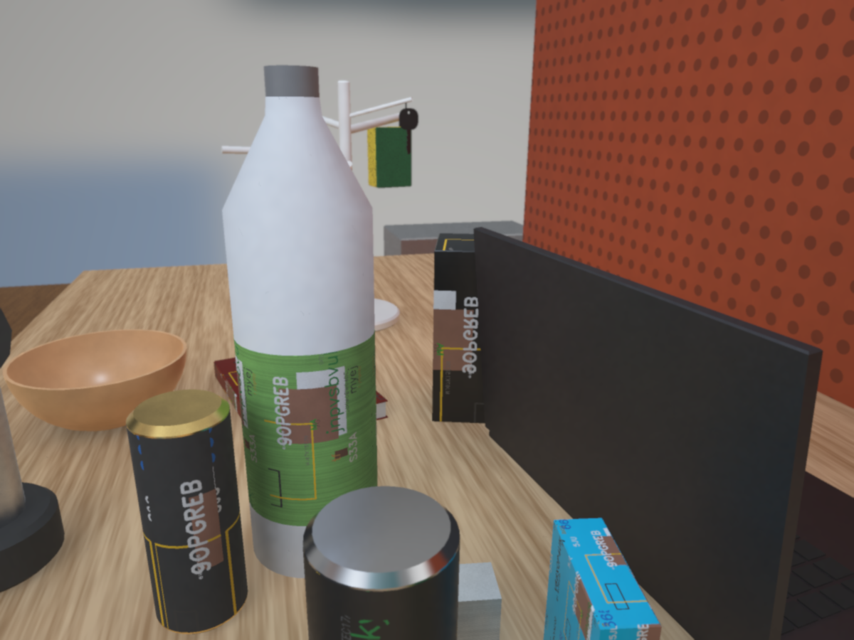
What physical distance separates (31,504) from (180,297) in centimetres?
63.3

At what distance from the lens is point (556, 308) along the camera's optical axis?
16.67 inches

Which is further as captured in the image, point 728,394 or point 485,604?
point 485,604

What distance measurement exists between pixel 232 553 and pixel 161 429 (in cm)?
9.1

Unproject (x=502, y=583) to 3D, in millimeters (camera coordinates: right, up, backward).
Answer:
(48, -170, -402)

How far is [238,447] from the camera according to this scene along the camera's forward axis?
0.562m

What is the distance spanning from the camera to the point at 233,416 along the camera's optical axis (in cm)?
62.0

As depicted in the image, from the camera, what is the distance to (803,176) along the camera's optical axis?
68.6cm

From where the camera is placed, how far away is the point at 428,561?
242 mm

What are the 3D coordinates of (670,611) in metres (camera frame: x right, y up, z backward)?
(0.146, -0.175, -0.374)

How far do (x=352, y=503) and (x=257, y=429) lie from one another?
12.4cm

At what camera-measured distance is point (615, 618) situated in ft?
0.862

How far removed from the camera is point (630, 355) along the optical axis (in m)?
0.358

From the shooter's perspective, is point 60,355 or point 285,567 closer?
point 285,567

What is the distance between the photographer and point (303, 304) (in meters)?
0.347

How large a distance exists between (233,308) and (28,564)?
0.214 m

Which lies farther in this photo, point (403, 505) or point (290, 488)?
point (290, 488)
